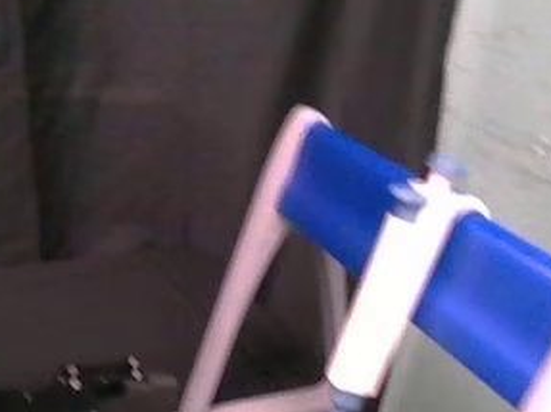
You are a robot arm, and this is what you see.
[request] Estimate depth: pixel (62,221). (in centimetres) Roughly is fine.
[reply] From the viewpoint of this photo, pixel (62,221) is 87 centimetres away.
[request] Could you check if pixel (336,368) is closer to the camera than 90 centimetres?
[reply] Yes
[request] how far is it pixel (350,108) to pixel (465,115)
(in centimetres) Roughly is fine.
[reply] The distance from pixel (350,108) to pixel (465,115) is 14 centimetres.
